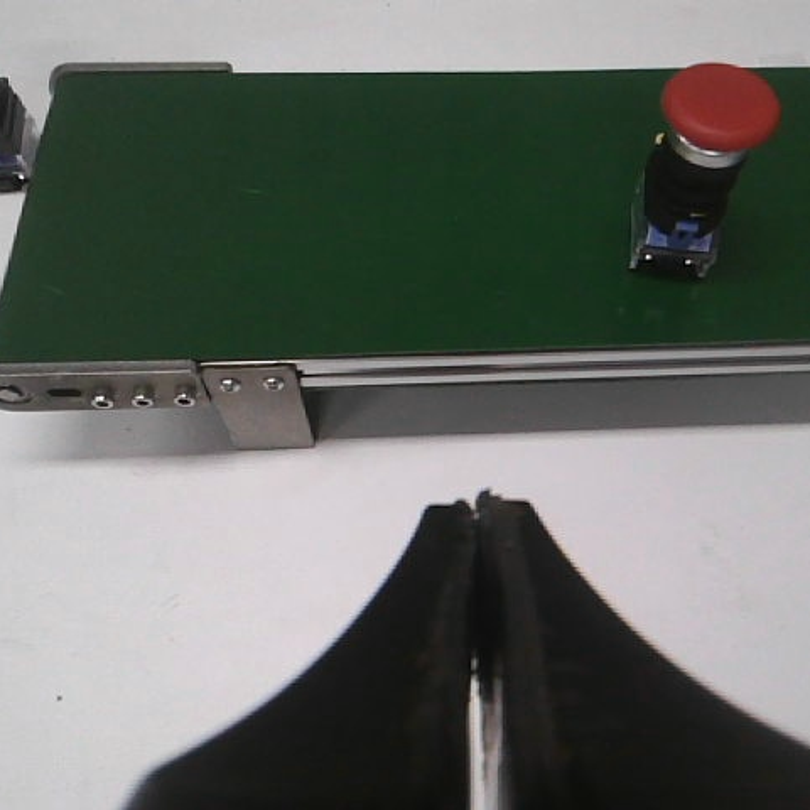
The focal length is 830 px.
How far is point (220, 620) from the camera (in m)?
0.327
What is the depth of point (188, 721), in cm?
30.8
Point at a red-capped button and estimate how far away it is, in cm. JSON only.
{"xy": [719, 105], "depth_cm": 28.4}
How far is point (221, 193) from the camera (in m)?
0.343
